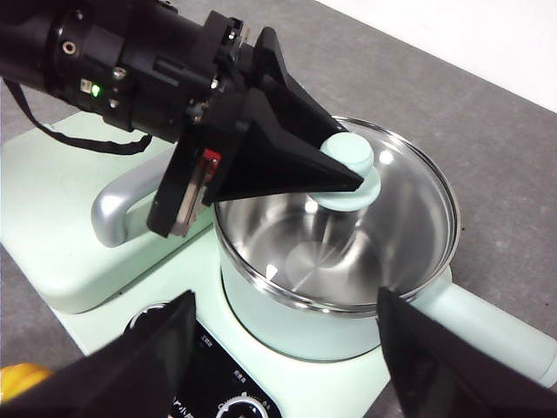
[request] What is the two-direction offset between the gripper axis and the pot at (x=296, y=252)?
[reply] 0.3 inches right, 2.9 inches down.
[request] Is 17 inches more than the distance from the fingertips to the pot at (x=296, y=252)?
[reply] Yes.
